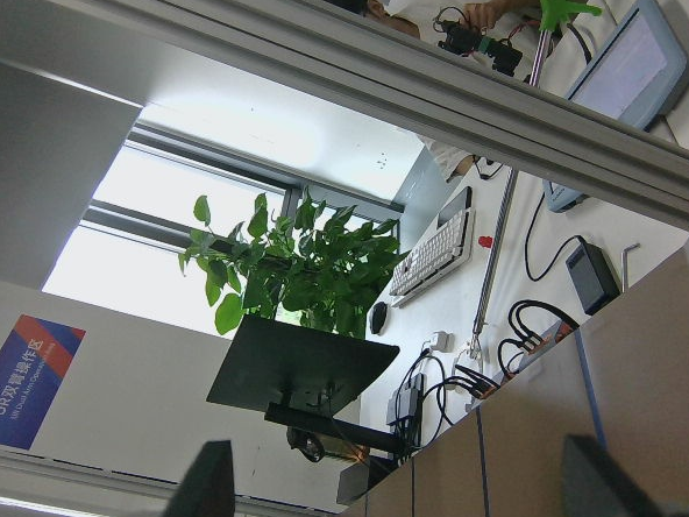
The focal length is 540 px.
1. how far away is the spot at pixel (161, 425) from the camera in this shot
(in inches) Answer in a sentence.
The spot at pixel (161, 425) sits about 98.1 inches away.
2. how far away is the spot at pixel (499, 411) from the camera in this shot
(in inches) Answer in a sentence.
The spot at pixel (499, 411) sits about 30.7 inches away.
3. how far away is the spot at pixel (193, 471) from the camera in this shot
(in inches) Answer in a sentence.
The spot at pixel (193, 471) sits about 5.0 inches away.
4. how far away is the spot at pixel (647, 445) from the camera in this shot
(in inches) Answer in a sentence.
The spot at pixel (647, 445) sits about 20.4 inches away.
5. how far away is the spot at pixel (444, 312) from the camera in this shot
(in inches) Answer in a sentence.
The spot at pixel (444, 312) sits about 49.2 inches away.
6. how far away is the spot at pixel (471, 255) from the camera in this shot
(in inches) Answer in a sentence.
The spot at pixel (471, 255) sits about 47.0 inches away.
